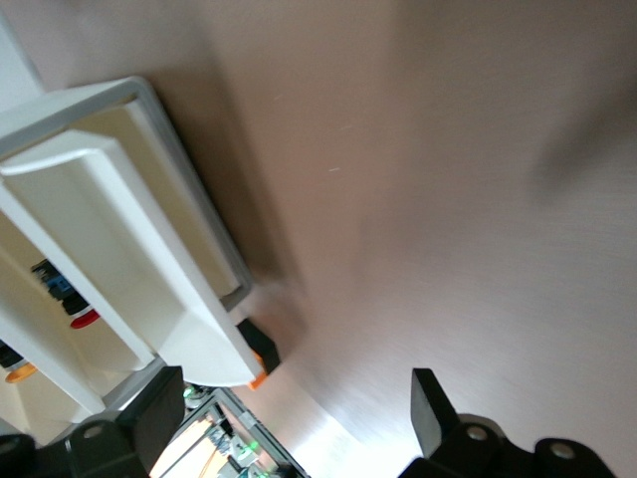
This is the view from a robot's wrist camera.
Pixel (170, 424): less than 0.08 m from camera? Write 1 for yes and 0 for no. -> 0
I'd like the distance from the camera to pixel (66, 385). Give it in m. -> 0.366 m or so.
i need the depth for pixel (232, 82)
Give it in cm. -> 27.8 cm from the camera.
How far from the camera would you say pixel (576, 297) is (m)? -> 0.182 m or so.
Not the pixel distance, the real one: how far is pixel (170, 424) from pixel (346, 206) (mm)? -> approx 174 mm
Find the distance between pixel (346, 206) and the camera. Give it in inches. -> 10.6 in from the camera.
